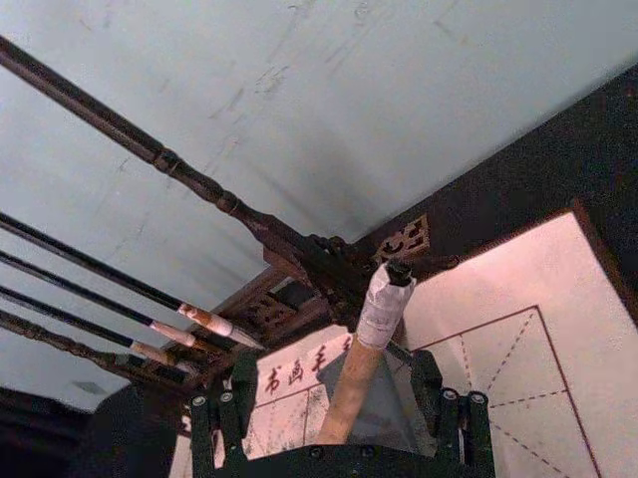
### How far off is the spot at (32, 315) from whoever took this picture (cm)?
59.2

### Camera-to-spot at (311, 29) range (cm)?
26.7

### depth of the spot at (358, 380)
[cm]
15.8

